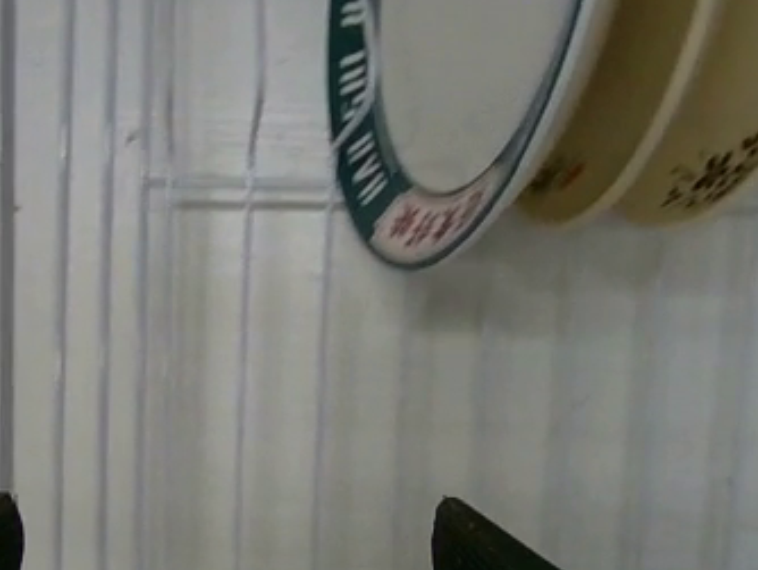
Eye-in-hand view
Operator: Horizontally in the frame, is the rack at pixel (725, 414) to the right or left of the hand?
Robot: right
Operator: Say right or left: where is the plate at pixel (436, 155) relative to the gripper jaws in the photo?
Robot: right
Operator: Is the rack at pixel (725, 414) down or up from the plate at pixel (436, 155), going by the image?
Robot: down
